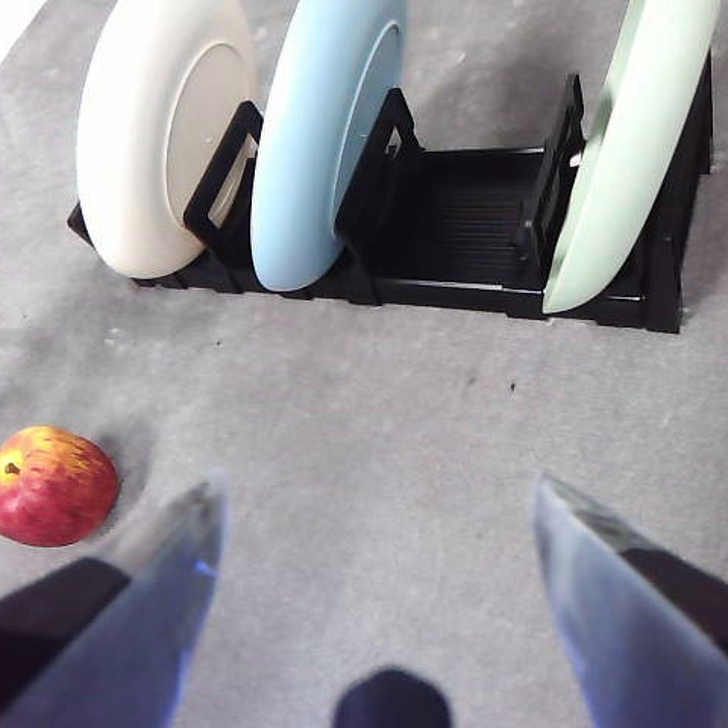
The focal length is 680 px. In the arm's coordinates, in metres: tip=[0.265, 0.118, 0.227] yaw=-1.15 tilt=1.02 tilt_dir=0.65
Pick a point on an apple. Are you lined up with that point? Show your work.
Apple: at (46, 484)
Going straight down, the gripper lands at: (550, 688)
Offset right in the picture ≈ -0.264 m
Offset up in the picture ≈ 0.111 m
Picture right, in the arm's axes = (cos(yaw), sin(yaw)) = (cos(-1.15), sin(-1.15)) = (0.408, -0.913)
Picture up, in the arm's axes = (-sin(yaw), cos(yaw)) = (0.913, 0.408)
Move = offset right * picture right + offset up * picture up = -0.264 * (0.408, -0.913) + 0.111 * (0.913, 0.408) = (-0.006, 0.286) m
Goal = tip + move = (0.265, 0.118) + (-0.006, 0.286) = (0.259, 0.404) m
Distance to move = sqrt((-0.006)^2 + 0.286^2) = 0.286 m
Lined up (within 0.02 m)? 0.286 >= 0.02, so no
